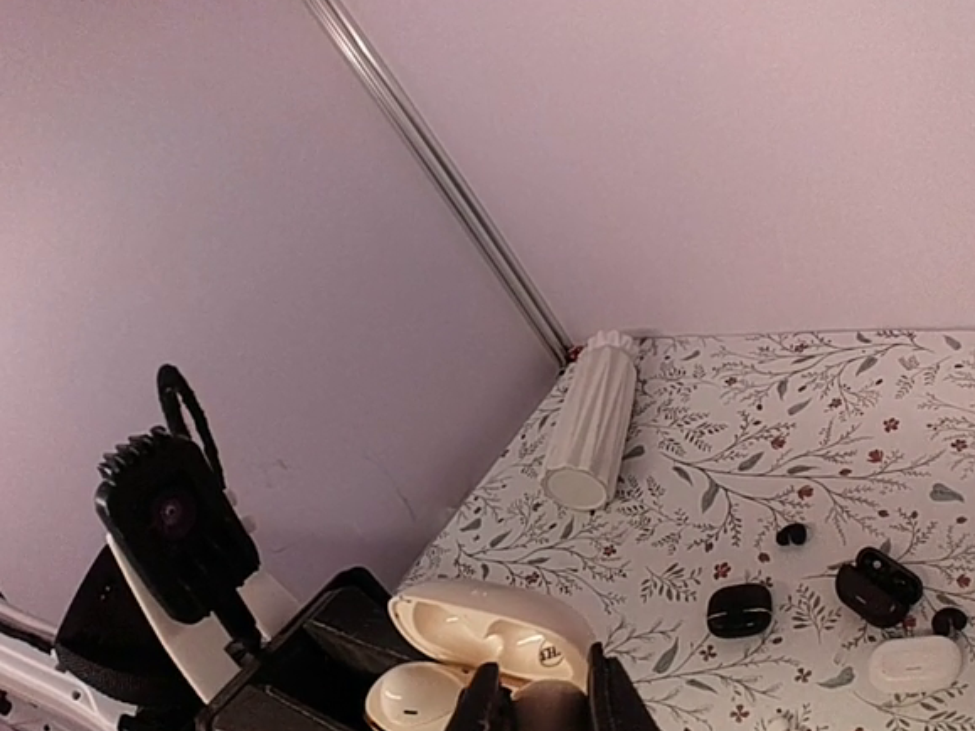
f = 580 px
Prompt: Suppose two grippers wait at opposite side edges of the image. Which one, left or right, has the longer reach to the charging case at (915, 662)?
a) right
b) left
Response: b

Prompt: Would the charging case at (915, 662) get closer to the centre if the camera's view shifted right?
a) no
b) yes
Response: b

Prompt: Which would take less wrapping paper to cover completely, the charging case at (915, 662) or the white ribbed cylinder at (585, 450)?
a) the white ribbed cylinder
b) the charging case
Response: b

Prompt: For a product photo, which of the white ribbed cylinder at (585, 450) or the charging case at (915, 662) would fit in the smaller light tent?
a) the white ribbed cylinder
b) the charging case
Response: b

